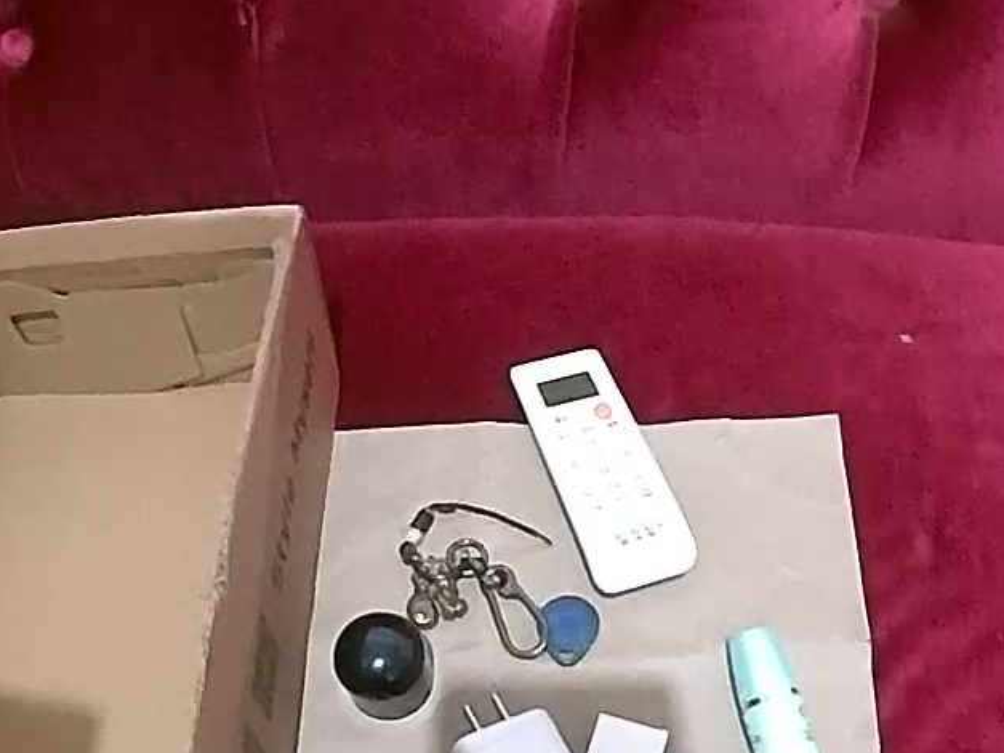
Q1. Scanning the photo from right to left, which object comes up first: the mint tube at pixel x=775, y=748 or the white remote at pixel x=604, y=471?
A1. the mint tube

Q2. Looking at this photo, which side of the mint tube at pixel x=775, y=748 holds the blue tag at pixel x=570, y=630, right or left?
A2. left

